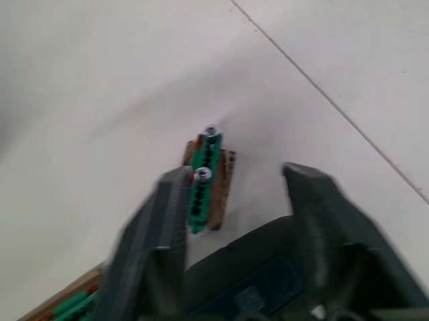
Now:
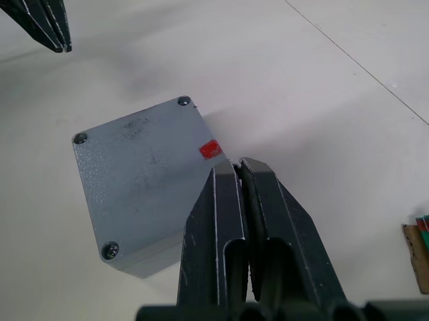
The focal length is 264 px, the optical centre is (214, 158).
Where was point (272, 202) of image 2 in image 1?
on the gripper
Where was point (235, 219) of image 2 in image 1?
on the gripper
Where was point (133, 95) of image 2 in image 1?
out of view
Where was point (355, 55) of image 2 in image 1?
out of view
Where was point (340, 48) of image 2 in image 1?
out of view
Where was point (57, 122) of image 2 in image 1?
out of view
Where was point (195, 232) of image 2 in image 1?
on the gripper
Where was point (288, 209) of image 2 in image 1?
on the gripper
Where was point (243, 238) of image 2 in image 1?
on the gripper
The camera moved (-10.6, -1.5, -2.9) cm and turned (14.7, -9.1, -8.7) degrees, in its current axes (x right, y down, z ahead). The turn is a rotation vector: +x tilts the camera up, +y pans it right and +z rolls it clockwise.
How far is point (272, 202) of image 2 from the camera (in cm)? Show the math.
Same point in image 1: it moves with the camera, so can't triangulate
Estimated depth ≈ 6.7 cm
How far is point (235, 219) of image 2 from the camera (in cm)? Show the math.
Same point in image 1: it moves with the camera, so can't triangulate
Estimated depth ≈ 6.3 cm
